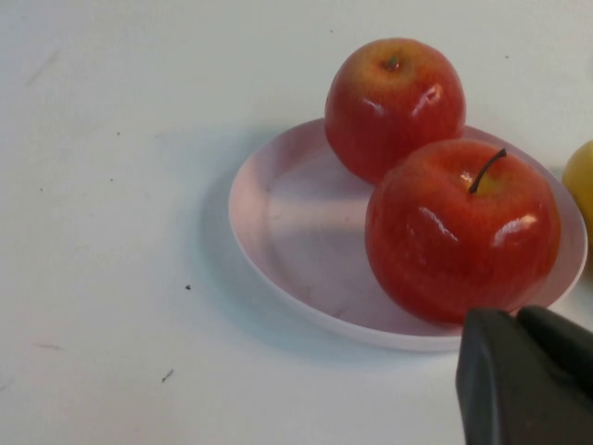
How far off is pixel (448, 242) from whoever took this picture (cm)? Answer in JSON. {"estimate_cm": 22.0}
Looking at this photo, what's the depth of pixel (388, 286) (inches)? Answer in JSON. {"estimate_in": 9.8}
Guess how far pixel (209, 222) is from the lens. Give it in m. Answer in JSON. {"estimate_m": 0.323}
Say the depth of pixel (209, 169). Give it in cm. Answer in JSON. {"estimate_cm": 36.2}
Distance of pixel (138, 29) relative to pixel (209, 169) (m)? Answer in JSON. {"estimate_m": 0.236}
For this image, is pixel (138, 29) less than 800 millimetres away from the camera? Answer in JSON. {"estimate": true}
